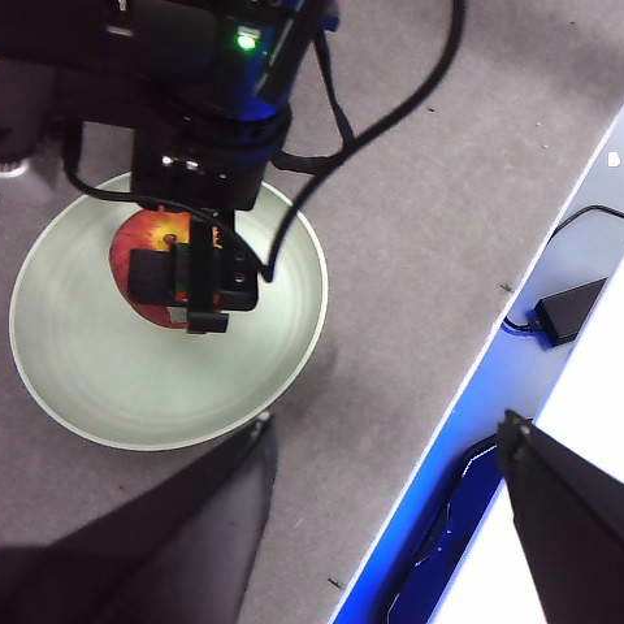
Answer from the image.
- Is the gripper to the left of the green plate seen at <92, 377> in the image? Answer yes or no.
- No.
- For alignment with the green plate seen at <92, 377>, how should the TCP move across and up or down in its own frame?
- Left 7.5 in; down 3.9 in.
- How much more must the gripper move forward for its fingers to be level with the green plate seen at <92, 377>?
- ~8.9 in.
